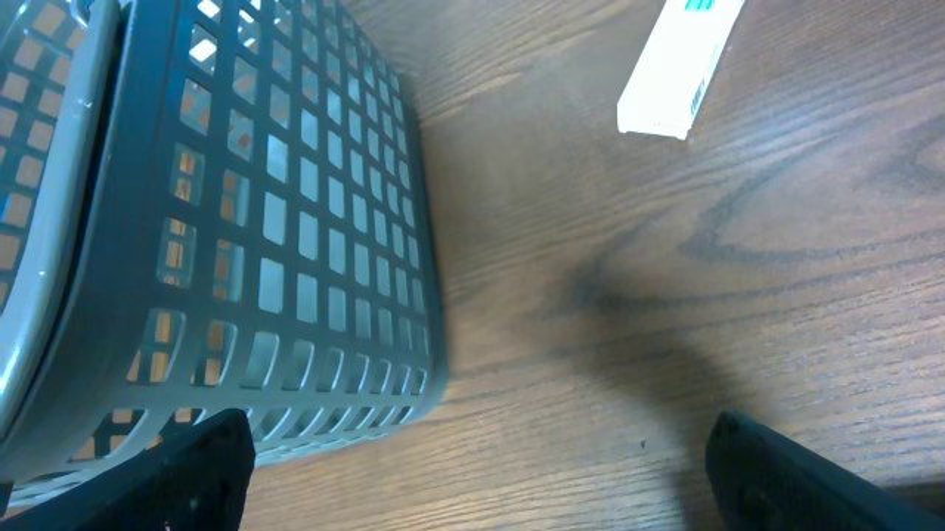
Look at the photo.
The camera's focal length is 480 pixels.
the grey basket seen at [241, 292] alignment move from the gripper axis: left: 94mm, down: 23mm
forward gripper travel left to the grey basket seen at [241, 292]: 98mm
